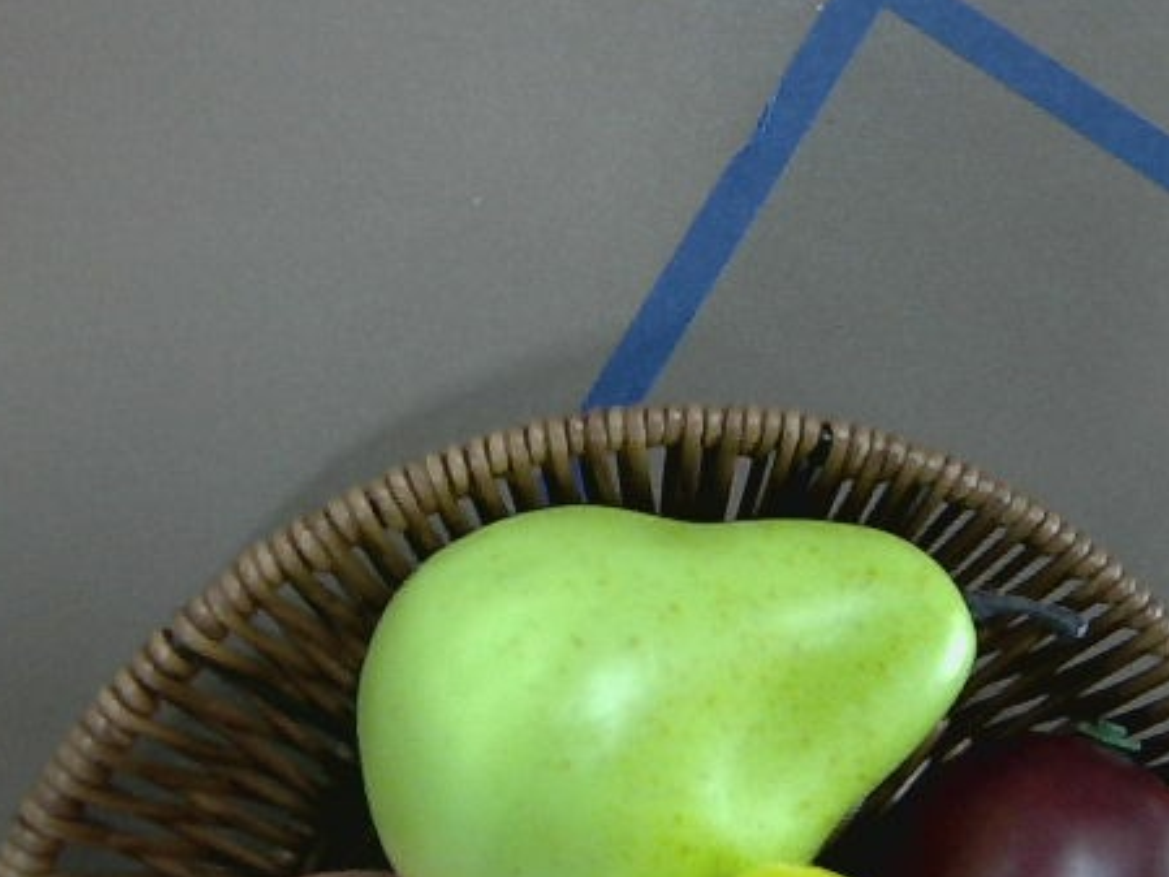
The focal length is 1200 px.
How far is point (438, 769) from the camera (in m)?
0.16
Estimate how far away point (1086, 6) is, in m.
0.25
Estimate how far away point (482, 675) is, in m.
0.16
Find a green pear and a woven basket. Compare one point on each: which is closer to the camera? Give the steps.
Green pear: at (623, 709), depth ~ 16.0 cm
Woven basket: at (201, 787), depth ~ 20.4 cm
Depths: 16.0 < 20.4
Answer: green pear
